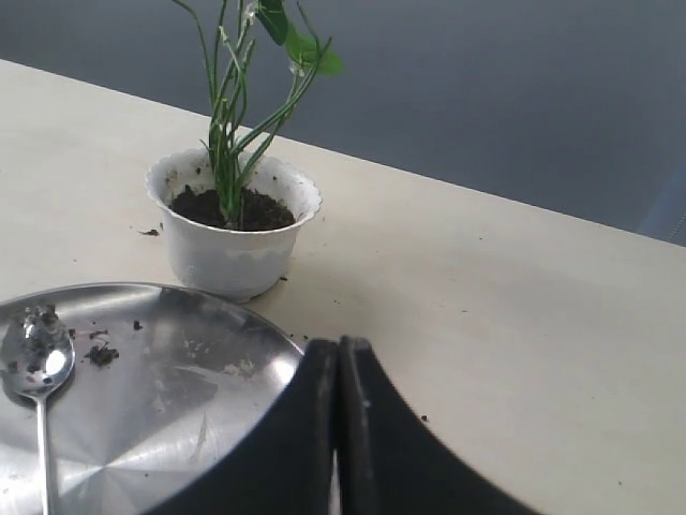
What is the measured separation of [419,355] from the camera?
407 millimetres

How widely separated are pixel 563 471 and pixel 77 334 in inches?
12.82

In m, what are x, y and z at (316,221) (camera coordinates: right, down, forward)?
(-0.025, -0.013, 0.541)

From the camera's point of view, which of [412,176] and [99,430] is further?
[412,176]

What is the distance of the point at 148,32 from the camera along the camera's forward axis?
0.975 m

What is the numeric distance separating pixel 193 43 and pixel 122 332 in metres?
0.748

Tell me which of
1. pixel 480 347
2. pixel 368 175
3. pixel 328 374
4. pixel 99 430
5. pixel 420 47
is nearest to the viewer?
pixel 328 374

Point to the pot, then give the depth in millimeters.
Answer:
(230,251), 357 millimeters

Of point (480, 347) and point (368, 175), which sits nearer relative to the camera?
point (480, 347)

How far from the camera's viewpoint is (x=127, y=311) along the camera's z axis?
36.3 cm

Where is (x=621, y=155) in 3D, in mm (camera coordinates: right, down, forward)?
(476, -135, 907)

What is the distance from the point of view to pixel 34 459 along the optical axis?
0.276m

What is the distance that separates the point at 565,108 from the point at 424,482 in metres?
0.930

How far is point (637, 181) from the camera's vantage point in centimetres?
92.5

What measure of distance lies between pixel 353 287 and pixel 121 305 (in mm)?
188

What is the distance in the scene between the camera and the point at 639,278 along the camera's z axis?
58.2 centimetres

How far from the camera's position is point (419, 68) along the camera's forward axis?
90.2 cm

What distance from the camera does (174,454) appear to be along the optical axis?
294 millimetres
